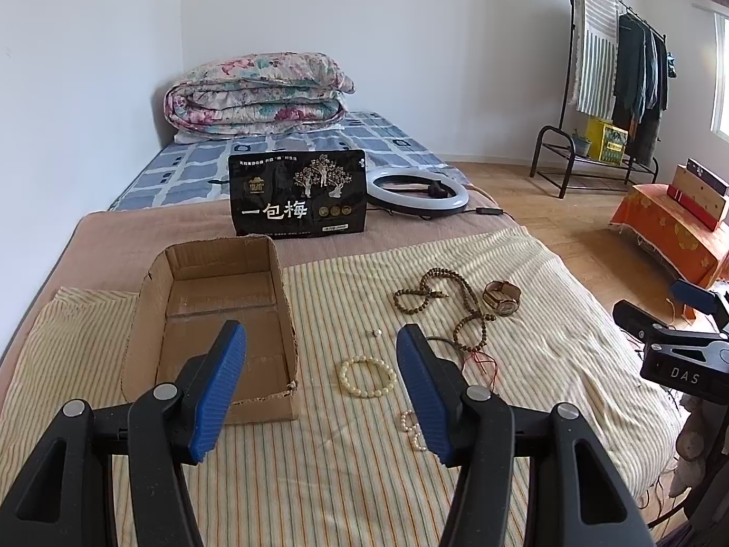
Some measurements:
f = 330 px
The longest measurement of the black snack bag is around 23.4 cm.
